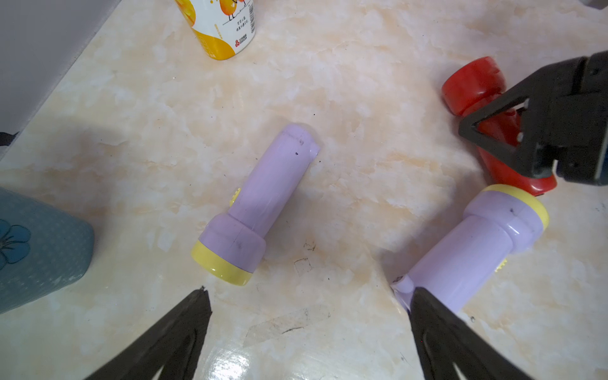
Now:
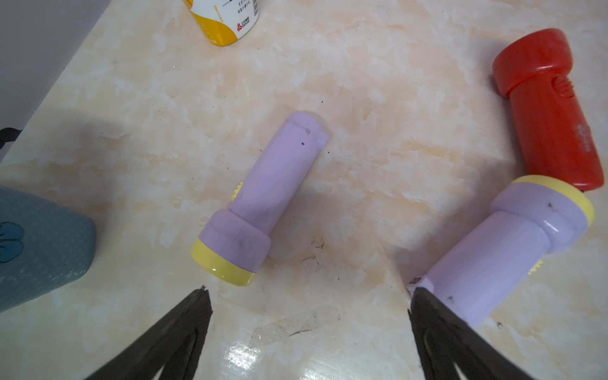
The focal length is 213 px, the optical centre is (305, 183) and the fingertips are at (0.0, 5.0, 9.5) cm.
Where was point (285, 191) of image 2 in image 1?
[279, 197]
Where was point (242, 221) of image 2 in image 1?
[240, 224]
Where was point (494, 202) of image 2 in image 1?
[467, 208]
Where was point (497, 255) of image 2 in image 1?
[468, 255]
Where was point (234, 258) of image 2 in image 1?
[232, 259]
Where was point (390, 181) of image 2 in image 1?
[376, 188]
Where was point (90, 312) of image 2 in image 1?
[87, 314]
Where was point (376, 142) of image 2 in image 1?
[363, 152]
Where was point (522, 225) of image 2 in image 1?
[489, 228]
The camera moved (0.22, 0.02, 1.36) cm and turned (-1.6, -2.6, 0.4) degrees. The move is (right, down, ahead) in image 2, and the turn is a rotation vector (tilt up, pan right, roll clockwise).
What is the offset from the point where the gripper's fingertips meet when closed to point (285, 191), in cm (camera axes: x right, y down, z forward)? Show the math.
Same point in image 1: (279, 197)
Lens distortion: small
Without the rotation = (279, 197) rotated by (1.6, 2.6, -0.4) degrees = (289, 191)
Shift in x = 289 − 285 = 4 px, too small to triangulate
Depth by eye ≈ 15.2 cm
Right of the camera = (x − centre x) × depth ÷ focal length = (285 − 305) × 15.2 ÷ 213 = -1.4 cm
Down from the camera = (y − centre y) × depth ÷ focal length = (191 − 183) × 15.2 ÷ 213 = 0.6 cm
Offset = (right, down, depth) − fingertips = (-1.4, 0.6, 15.2) − (0.0, 5.0, 9.5) = (-1.4, -4.4, 5.7) cm
Between the fingers? no
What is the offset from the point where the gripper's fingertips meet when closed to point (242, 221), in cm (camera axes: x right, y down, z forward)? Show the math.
Same point in image 1: (240, 224)
Lens distortion: small
Without the rotation = (240, 224) rotated by (1.6, 2.6, -0.4) degrees = (251, 218)
Shift in x = 251 − 242 = 9 px, too small to triangulate
Depth by eye ≈ 13.6 cm
Right of the camera = (x − centre x) × depth ÷ focal length = (242 − 305) × 13.6 ÷ 213 = -4.0 cm
Down from the camera = (y − centre y) × depth ÷ focal length = (221 − 183) × 13.6 ÷ 213 = 2.4 cm
Offset = (right, down, depth) − fingertips = (-4.0, 2.4, 13.6) − (0.0, 5.0, 9.5) = (-4.0, -2.6, 4.1) cm
Between the fingers? no
